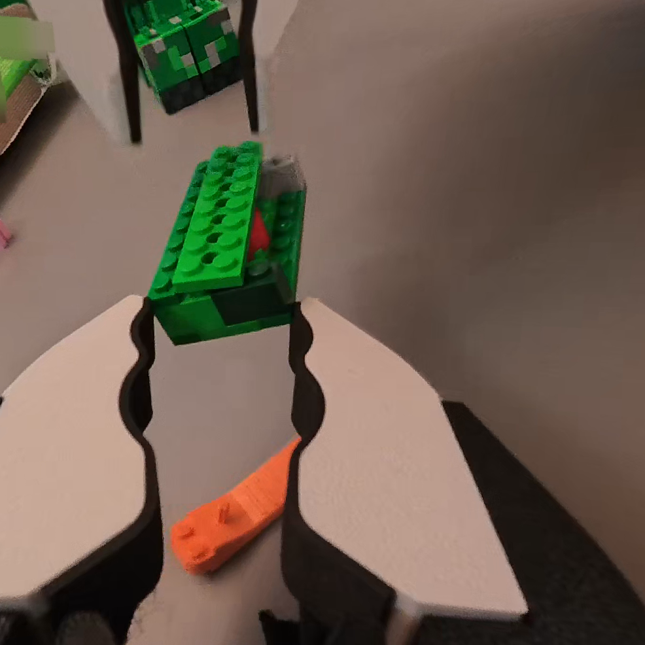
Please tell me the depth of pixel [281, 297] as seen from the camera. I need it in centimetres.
12.0
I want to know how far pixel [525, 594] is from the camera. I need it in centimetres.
6.9
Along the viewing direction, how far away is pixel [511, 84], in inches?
12.4
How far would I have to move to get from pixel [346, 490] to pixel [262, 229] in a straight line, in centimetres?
8.1
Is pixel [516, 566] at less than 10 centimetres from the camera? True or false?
true
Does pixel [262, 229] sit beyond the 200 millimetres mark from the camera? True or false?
false
